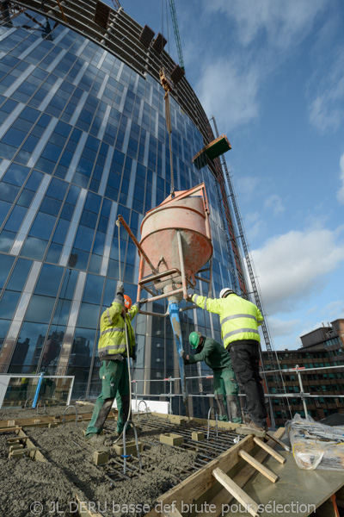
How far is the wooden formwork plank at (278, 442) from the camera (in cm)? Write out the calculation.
Edge pixels: (265, 433), (290, 450)
True span ≈ 35.3 cm
Apparent span = √((290 − 265)² + (450 − 433)²) = 30 px
Focal length ≈ 220 px
Depth = focal length × true span ÷ apparent span = 220 × 35.3 ÷ 30 = 258.9 cm
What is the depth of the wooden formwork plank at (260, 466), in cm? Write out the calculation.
Edge pixels: (239, 451), (277, 480)
True span ≈ 42.1 cm
Apparent span = √((277 − 239)² + (480 − 451)²) = 48 px
Depth = focal length × true span ÷ apparent span = 220 × 42.1 ÷ 48 = 193.0 cm
